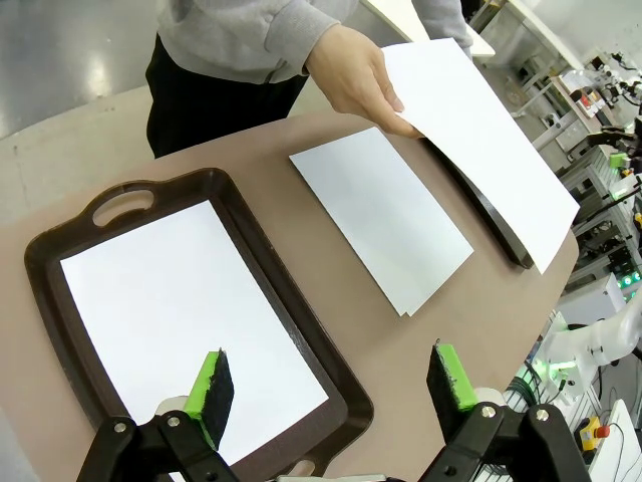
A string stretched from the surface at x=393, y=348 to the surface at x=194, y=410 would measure 42.4 cm.
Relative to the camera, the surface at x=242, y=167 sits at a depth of 51.1 cm.
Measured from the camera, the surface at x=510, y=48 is 310.0 cm away.
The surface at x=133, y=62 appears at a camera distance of 161.4 cm.
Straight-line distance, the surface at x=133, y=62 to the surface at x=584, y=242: 302.0 cm.
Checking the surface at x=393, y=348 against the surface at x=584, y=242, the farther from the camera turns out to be the surface at x=584, y=242.
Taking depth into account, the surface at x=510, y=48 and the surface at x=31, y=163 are 418.0 cm apart.
